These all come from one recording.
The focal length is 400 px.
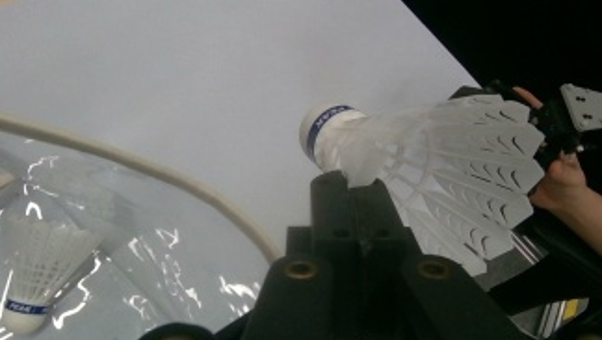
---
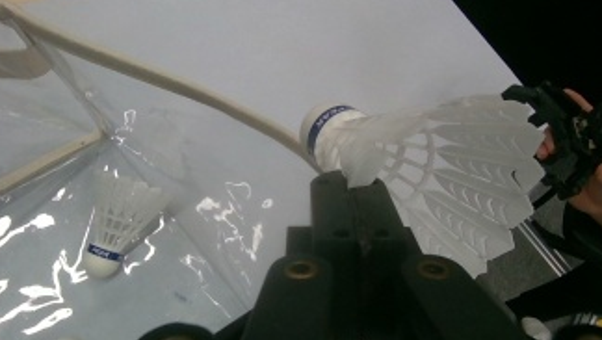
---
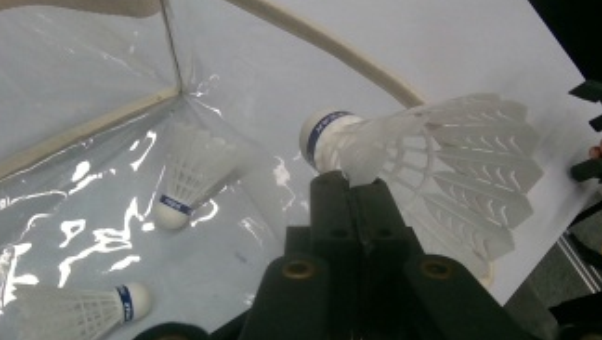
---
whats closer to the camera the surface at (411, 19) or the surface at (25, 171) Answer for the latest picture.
The surface at (25, 171).
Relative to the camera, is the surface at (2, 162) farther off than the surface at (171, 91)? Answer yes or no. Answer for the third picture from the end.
No.
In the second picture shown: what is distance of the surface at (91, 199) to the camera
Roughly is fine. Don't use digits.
Thirteen inches.
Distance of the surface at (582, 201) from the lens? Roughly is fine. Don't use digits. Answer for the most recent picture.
Twenty-one inches.
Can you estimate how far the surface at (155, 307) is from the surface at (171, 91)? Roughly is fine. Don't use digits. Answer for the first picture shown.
Eight inches.
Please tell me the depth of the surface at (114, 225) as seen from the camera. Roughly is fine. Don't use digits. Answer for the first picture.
Thirteen inches.
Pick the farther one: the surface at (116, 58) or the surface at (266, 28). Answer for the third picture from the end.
The surface at (266, 28).
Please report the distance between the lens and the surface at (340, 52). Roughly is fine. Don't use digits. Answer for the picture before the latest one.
Twenty inches.
